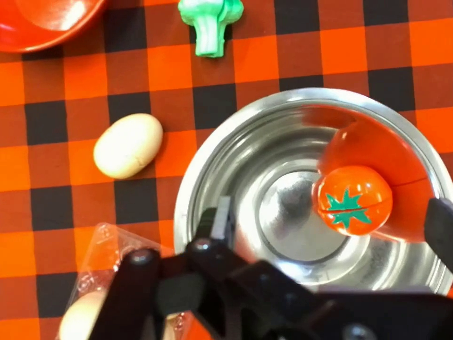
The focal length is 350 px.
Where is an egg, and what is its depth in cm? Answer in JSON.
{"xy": [128, 144], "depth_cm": 28.4}
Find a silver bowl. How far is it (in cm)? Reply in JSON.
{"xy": [254, 163], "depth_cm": 28.8}
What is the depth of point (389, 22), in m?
0.315
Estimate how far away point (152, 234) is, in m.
0.323
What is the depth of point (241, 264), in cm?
10.5
